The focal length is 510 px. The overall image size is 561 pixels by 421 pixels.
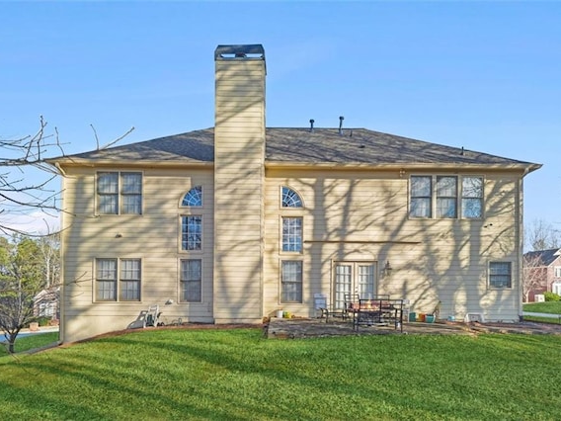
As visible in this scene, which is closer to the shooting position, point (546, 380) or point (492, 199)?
point (546, 380)

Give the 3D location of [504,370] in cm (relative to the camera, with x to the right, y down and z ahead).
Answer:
(422, 301, 948)

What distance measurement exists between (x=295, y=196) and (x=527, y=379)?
8.99 meters

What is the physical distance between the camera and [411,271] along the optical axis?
16007mm

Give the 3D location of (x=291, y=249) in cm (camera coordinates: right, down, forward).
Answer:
(36, 124, 1612)

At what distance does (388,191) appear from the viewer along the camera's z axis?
1618 centimetres

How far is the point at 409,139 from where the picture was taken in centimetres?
1868

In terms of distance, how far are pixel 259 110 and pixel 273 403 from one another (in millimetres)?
9705

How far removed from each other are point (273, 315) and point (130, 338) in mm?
4671

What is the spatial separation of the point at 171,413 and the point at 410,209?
35.9ft

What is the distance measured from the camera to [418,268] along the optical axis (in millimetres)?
16003

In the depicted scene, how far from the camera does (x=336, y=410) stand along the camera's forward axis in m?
7.28

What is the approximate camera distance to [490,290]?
1601 cm

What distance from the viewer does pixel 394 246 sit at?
16.1 metres

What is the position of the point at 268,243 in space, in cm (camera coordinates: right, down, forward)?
(-39, 105, 1606)

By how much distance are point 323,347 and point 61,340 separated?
880 centimetres

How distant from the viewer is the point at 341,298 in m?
16.2

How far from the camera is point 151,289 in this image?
1556cm

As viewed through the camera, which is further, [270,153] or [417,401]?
[270,153]

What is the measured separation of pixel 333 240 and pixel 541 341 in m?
6.41

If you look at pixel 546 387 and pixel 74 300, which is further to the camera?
pixel 74 300
